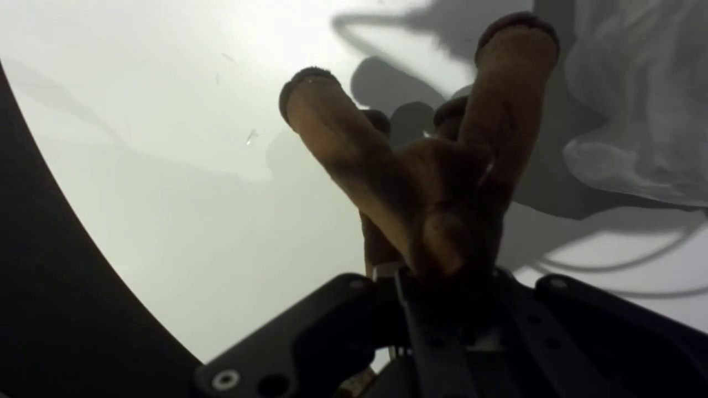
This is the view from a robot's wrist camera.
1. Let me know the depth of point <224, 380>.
approximately 3.3 in
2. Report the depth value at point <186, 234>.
approximately 13.8 in
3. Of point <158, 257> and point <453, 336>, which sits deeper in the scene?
point <158, 257>
